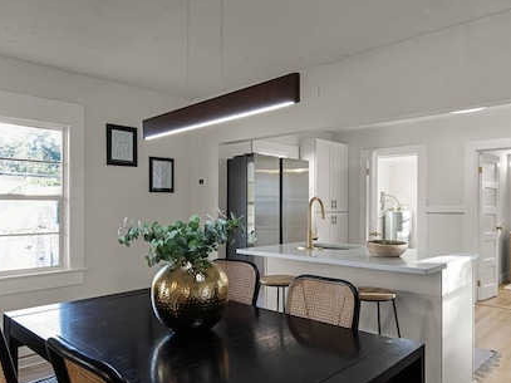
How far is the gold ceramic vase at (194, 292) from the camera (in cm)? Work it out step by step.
Endpoints: (150, 295), (228, 295)
Real size ~ 30.8 cm
Size in the image = 228 - 150 = 78 px
Focal length ~ 420 px
Distance = focal length * real size / size in the image = 420 * 30.8 / 78 = 165.8 cm
